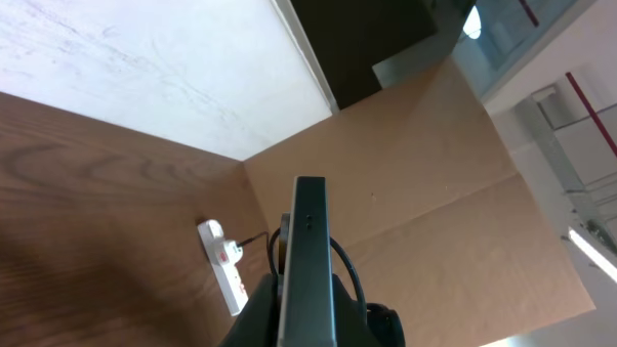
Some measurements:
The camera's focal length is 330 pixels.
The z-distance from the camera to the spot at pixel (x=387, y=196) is 102.1 cm.
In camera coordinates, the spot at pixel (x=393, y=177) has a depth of 102.2 cm.
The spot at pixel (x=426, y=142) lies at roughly 100.4 cm from the camera.
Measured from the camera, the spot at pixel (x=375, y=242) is 102.0 cm away.
